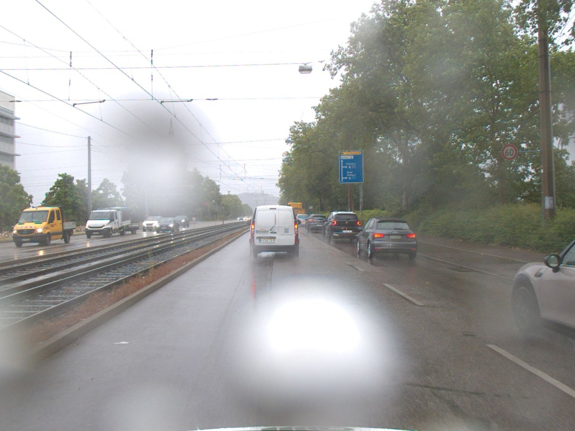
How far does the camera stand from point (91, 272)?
59.0 feet

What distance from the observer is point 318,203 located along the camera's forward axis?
63.8 metres

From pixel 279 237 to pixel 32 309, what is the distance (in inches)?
372

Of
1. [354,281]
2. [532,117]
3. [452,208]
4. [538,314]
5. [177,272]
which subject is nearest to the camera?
[538,314]

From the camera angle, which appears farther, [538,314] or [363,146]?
[363,146]

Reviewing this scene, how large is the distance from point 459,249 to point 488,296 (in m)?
12.7

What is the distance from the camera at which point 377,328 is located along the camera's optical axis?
8.12 m

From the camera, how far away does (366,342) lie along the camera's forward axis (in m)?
7.31

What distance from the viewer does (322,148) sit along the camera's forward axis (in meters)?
75.1

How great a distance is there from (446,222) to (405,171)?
16658 mm

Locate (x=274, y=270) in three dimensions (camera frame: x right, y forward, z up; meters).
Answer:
(-0.43, 19.41, -1.75)

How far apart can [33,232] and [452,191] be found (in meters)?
25.8

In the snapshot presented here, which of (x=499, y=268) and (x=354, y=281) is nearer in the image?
(x=354, y=281)

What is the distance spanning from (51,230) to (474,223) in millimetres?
24858

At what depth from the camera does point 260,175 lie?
19356 mm

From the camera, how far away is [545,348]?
7.01 m

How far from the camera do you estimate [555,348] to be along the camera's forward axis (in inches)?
276

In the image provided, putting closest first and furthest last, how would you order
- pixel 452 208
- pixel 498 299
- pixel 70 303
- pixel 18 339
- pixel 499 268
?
pixel 18 339 < pixel 498 299 < pixel 70 303 < pixel 499 268 < pixel 452 208

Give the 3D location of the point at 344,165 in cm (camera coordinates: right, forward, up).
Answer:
(617, 6344, 521)

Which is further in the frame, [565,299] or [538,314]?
[538,314]

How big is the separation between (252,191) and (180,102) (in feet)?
15.5

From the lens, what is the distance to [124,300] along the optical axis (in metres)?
10.5

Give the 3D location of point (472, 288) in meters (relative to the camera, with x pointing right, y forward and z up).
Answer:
(4.05, 12.76, -1.52)
